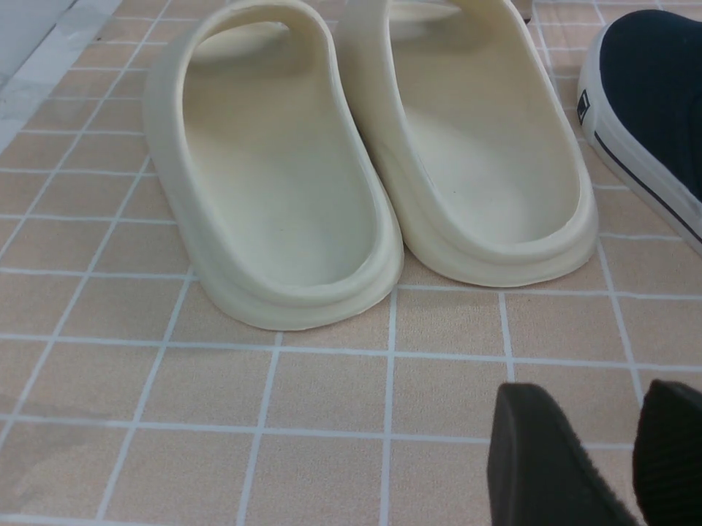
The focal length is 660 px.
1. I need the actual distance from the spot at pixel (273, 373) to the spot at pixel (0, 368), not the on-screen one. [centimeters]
roughly 11.5 centimetres
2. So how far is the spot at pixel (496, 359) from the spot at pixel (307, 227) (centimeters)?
roughly 10.3 centimetres
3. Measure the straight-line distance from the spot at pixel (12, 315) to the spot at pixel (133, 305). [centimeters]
roughly 5.4 centimetres
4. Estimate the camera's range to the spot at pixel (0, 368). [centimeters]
roughly 27.4 centimetres
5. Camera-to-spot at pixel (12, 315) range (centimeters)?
roughly 29.5 centimetres
